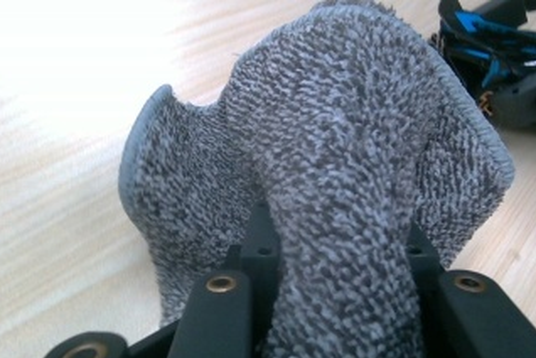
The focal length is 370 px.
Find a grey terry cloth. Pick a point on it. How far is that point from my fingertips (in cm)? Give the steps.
Where the fingertips would meet: pixel (319, 227), depth ≈ 11.4 cm
Grey terry cloth: pixel (327, 169), depth ≈ 7.8 cm
Forward = object depth − fingertip depth = 7.8 − 11.4 = -3.6 cm
Right of the fingertips ≈ -0.1 cm
Down from the fingertips ≈ -1.5 cm
Total distance = √(forward² + right² + down²) = √((-3.6)² + (-0.1)² + (-1.5)²) = 3.9 cm
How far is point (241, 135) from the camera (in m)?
0.09
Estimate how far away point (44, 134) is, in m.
0.16
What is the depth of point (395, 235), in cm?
7.7
